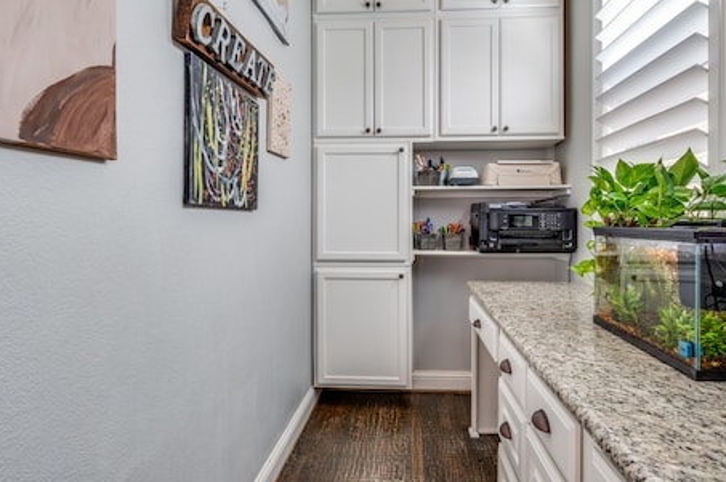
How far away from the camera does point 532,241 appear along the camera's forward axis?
2270mm

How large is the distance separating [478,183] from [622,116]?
3.26ft

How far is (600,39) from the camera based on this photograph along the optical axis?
6.04 ft

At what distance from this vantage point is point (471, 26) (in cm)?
231

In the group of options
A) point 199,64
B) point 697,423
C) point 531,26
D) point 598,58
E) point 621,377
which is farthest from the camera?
point 531,26

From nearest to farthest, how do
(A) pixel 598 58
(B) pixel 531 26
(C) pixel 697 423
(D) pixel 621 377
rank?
(C) pixel 697 423 → (D) pixel 621 377 → (A) pixel 598 58 → (B) pixel 531 26

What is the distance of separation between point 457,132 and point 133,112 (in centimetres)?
183

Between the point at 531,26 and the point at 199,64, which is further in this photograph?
the point at 531,26

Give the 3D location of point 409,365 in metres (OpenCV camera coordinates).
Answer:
(0.28, 0.72, 2.45)

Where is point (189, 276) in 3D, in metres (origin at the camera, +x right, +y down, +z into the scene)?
(-0.45, 0.09, 1.13)

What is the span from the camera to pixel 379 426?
2257 millimetres

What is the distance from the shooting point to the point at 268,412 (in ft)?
5.77

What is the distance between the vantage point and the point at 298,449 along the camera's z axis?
2061 mm

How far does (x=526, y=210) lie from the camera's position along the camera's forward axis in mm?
2259

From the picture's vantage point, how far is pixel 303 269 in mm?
2319

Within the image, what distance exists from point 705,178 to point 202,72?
131 cm

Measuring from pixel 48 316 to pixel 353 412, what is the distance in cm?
197

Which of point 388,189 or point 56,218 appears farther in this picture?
point 388,189

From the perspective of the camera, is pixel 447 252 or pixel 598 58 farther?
pixel 447 252

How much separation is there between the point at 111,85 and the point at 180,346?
2.04 feet

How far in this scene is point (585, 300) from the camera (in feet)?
5.06

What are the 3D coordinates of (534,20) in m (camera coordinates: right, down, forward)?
(0.98, -1.26, 2.27)

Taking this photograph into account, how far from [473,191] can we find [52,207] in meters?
2.25
